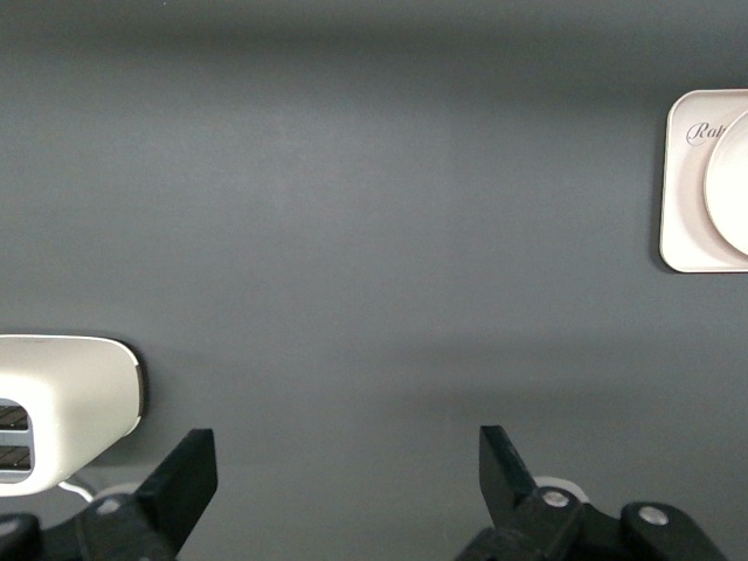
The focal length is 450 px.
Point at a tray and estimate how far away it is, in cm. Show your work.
Location: (687, 199)
Edge pixels: (703, 90), (703, 272)
Size in pixels = 272 - 90 = 182 px
True size ≈ 22.3 cm
Distance from the camera = focal length * true size / size in pixels = 450 * 22.3 / 182 = 55.1 cm
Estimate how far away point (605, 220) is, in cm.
57.0
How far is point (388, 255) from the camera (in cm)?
57.8
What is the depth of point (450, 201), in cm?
57.0
